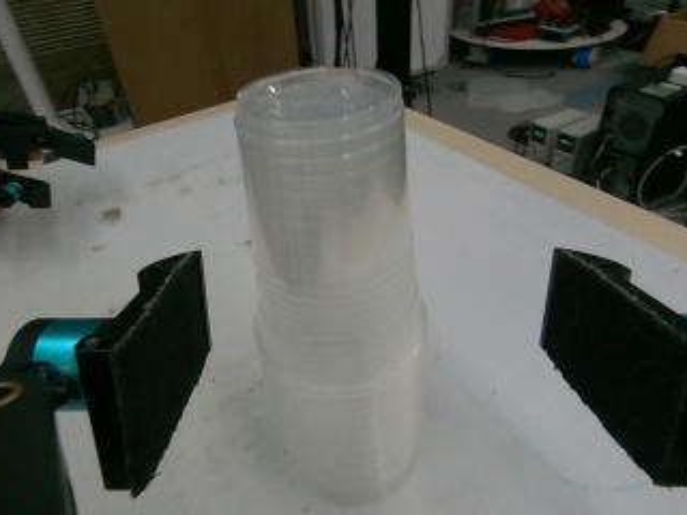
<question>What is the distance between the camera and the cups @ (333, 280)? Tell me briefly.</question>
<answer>14.2 centimeters, roughly.</answer>
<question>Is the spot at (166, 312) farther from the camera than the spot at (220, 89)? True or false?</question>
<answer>False</answer>
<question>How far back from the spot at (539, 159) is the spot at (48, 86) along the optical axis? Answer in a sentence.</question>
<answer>I'd say 32.0 centimeters.</answer>
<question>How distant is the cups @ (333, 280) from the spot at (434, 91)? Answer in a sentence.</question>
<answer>The distance is about 254.2 centimeters.</answer>
